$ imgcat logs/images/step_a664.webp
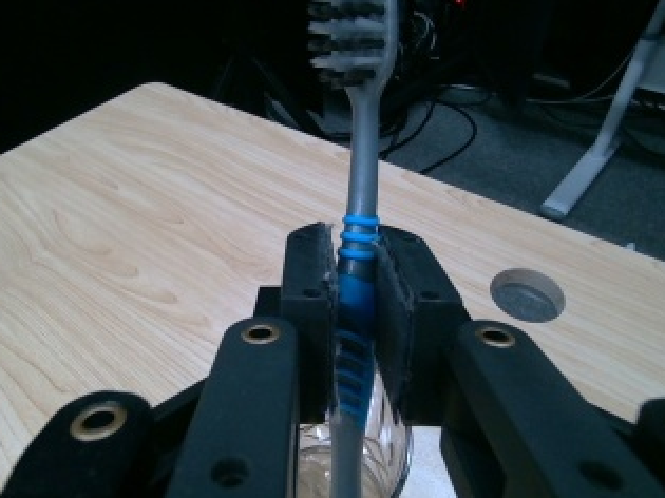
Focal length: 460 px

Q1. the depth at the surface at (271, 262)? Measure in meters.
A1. 0.37

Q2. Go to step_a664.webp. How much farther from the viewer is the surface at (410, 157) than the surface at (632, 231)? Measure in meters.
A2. 0.32

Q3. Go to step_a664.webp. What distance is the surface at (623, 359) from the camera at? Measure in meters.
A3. 0.29

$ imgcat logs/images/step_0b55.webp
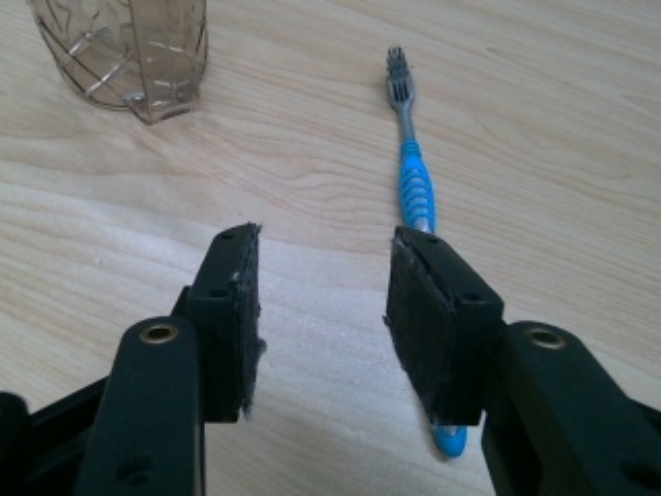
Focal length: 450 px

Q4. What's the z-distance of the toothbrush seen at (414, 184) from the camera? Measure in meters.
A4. 0.19

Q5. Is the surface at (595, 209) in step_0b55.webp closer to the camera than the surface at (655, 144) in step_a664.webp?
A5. yes

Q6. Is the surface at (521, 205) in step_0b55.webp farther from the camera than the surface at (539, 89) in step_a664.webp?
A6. no

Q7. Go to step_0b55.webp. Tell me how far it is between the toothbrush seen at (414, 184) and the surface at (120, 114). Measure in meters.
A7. 0.14

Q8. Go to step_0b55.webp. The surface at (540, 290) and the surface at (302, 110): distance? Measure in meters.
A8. 0.13

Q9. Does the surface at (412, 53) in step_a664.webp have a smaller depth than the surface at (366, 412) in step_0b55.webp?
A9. no

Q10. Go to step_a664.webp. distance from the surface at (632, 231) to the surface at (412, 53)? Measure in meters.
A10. 1.00

